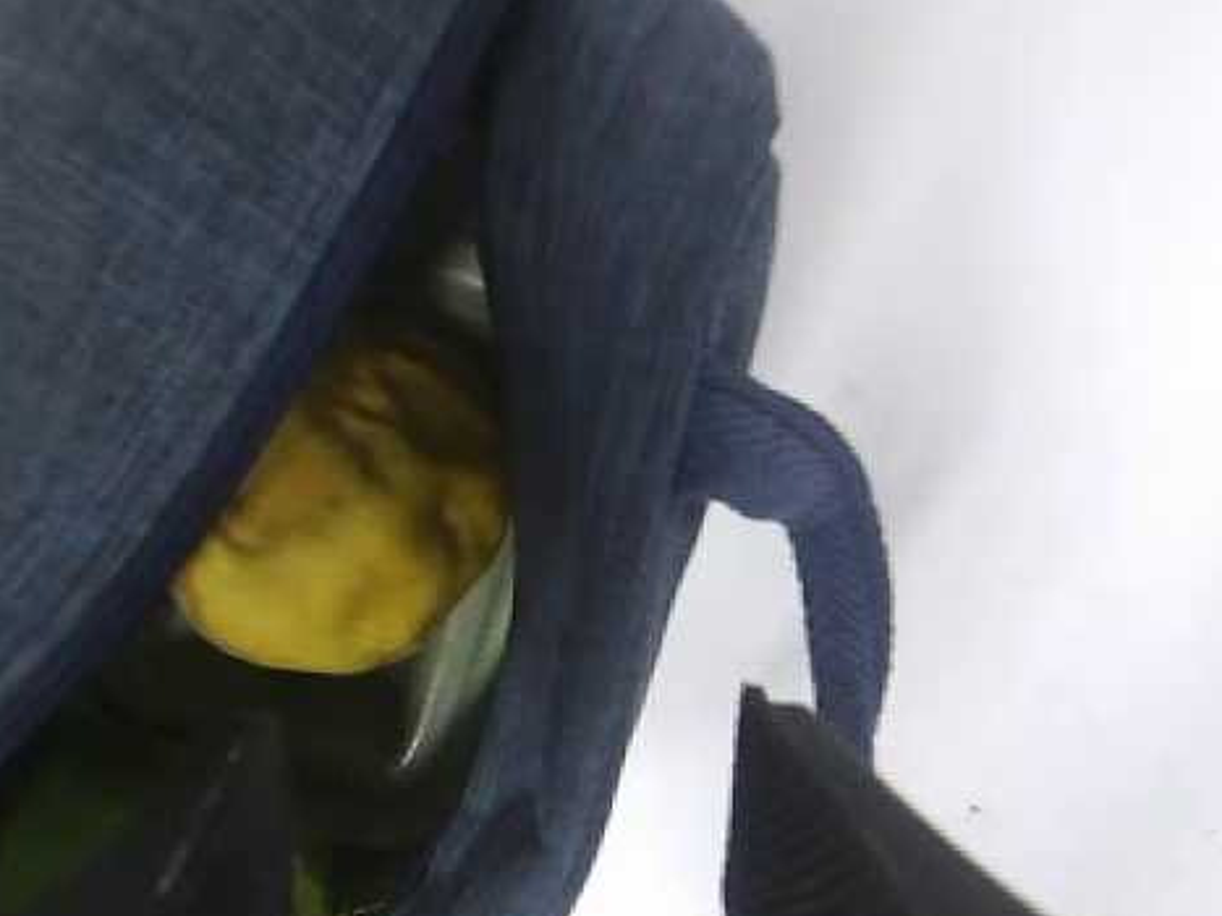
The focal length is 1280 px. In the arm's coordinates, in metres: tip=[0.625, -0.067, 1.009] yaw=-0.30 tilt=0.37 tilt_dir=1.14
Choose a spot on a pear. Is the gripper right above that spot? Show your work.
Pear: pixel (351, 540)
Where the gripper would land: (457, 582)
Gap right in the image ≈ -0.020 m
Gap up in the image ≈ 0.019 m
Image right, in the arm's axes = (cos(yaw), sin(yaw)) = (cos(-0.30), sin(-0.30)) = (0.955, -0.296)
Image up, in the arm's axes = (-sin(yaw), cos(yaw)) = (0.296, 0.955)
Move = gap right · image right + gap up · image up = -0.020 · (0.955, -0.296) + 0.019 · (0.296, 0.955) = (-0.013, 0.024) m
Target = tip + move = (0.625, -0.067) + (-0.013, 0.024) = (0.612, -0.043) m
Length of the move = √((-0.013)² + 0.024²) = 0.027 m
Lined up (within 0.02 m)? 0.027 ≥ 0.02, so no
